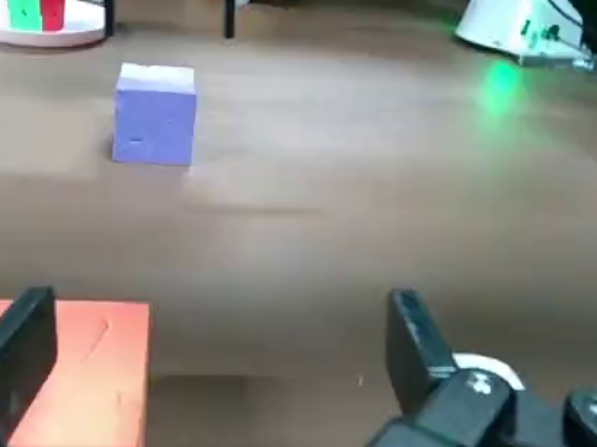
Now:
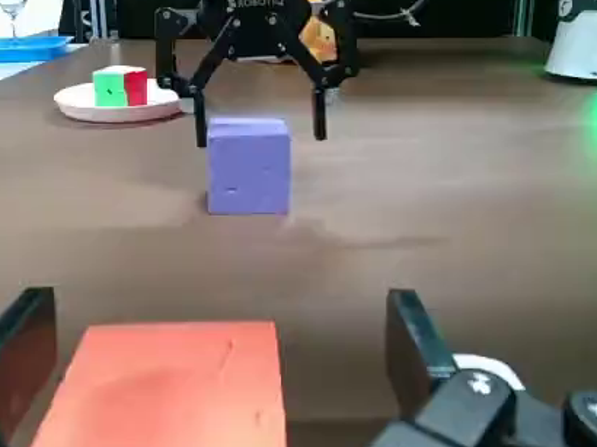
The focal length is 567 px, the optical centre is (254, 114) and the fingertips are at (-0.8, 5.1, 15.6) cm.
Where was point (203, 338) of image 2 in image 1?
[79, 317]
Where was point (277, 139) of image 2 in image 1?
[185, 96]
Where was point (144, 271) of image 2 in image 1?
[42, 222]
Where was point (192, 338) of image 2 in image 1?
[71, 318]
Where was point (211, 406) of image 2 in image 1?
[77, 389]
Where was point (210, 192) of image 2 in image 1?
[115, 140]
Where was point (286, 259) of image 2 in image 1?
[182, 217]
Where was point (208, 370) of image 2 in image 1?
[80, 351]
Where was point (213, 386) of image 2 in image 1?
[82, 367]
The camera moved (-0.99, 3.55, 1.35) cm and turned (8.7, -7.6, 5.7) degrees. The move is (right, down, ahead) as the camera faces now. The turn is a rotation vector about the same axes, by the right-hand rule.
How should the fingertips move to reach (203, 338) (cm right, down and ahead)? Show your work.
Match in image 1: (79, 317)
Lens distortion: small
Without the rotation = (79, 317) rotated by (-8.7, 7.6, -5.7) degrees = (175, 426)
Shift in y = 426 - 338 = 88 px
Pixels from centre = 426 - 114 = 312 px
Depth = (focal length * move down - pixels from centre * move ahead) / shift = (567 * 3.55 - 312 * 1.35) / 88 = (2012.85 - 421.2) / 88 = 1591.65 / 88 = 18.1 cm
Right of the camera = (x - centre x) * depth / focal length = (203 - 254) * 18.1 / 567 = -1.6 cm
Down from the camera = (y - centre y) * depth / focal length = (338 - 114) * 18.1 / 567 = 7.2 cm
Offset = (right, down, depth) - fingertips = (-1.6, 7.2, 18.1) - (-0.8, 5.1, 15.6) = (-0.8, 2.1, 2.5) cm
Between the fingers? no
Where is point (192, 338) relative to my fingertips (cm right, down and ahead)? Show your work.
Match in image 1: (71, 318)
Lens distortion: small
Without the rotation = (71, 318) rotated by (-8.7, 7.6, -5.7) degrees = (167, 428)
Shift in y = 428 - 338 = 90 px
Pixels from centre = 428 - 114 = 314 px
Depth = (focal length * move down - pixels from centre * move ahead) / shift = (567 * 3.55 - 314 * 1.35) / 90 = (2012.85 - 423.9) / 90 = 1588.95 / 90 = 17.7 cm
Right of the camera = (x - centre x) * depth / focal length = (192 - 254) * 17.7 / 567 = -1.9 cm
Down from the camera = (y - centre y) * depth / focal length = (338 - 114) * 17.7 / 567 = 7.0 cm
Offset = (right, down, depth) - fingertips = (-1.9, 7.0, 17.7) - (-0.8, 5.1, 15.6) = (-1.1, 1.9, 2.1) cm
Between the fingers? no
